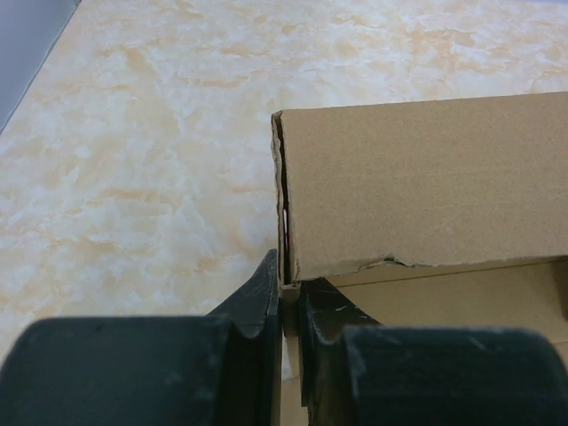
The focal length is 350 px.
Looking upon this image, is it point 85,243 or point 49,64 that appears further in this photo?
point 49,64

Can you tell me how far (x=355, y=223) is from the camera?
90mm

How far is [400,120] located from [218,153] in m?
0.241

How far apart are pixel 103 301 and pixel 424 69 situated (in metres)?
0.382

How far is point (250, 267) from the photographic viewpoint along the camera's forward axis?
27.6cm

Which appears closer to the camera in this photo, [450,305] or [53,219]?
[450,305]

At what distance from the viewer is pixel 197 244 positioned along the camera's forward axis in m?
0.285

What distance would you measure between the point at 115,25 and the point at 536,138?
45.7cm

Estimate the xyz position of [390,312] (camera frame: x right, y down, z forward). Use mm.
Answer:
(61, 59, 204)

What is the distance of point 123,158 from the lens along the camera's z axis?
322mm

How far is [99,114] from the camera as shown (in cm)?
34.5

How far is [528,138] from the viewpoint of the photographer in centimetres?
10.3

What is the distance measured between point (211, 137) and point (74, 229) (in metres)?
0.144

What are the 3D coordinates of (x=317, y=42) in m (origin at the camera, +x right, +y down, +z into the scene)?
(0.033, -0.195, 0.392)

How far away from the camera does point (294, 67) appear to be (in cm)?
37.5

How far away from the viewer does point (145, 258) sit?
27.9 cm

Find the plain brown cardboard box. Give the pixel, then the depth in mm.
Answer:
(426, 182), 95 mm

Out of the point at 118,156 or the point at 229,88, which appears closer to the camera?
the point at 118,156
